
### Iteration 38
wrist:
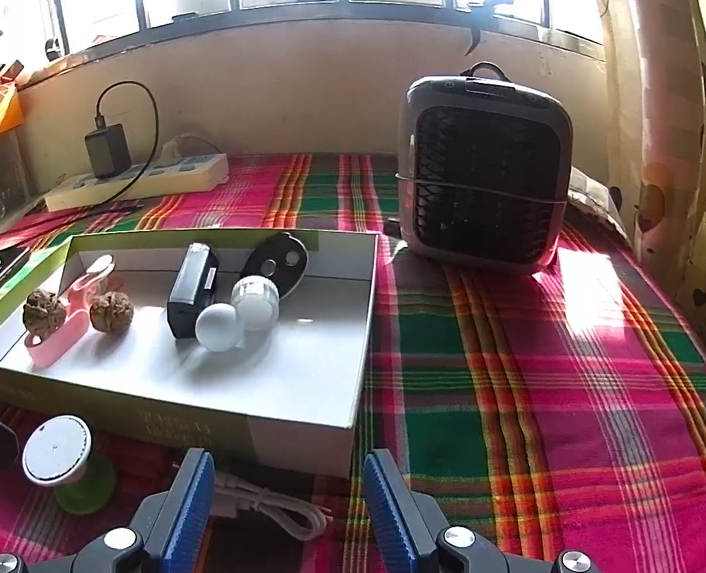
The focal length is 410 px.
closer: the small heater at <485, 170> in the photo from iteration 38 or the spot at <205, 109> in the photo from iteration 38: The small heater at <485, 170> in the photo from iteration 38

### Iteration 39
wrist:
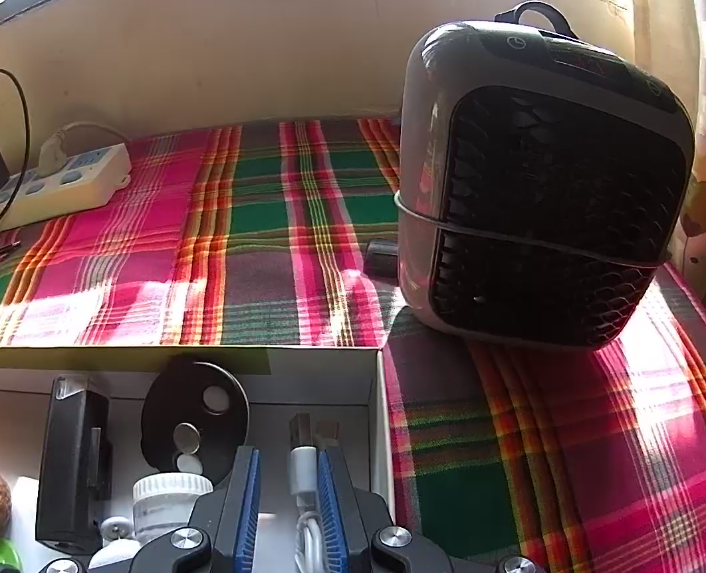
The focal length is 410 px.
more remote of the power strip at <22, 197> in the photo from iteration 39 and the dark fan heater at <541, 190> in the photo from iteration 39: The power strip
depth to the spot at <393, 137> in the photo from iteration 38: 538 mm
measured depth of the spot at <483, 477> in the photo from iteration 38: 154 mm
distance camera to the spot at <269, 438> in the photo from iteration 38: 141 mm
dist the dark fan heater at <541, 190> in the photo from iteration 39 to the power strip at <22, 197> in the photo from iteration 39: 363 mm
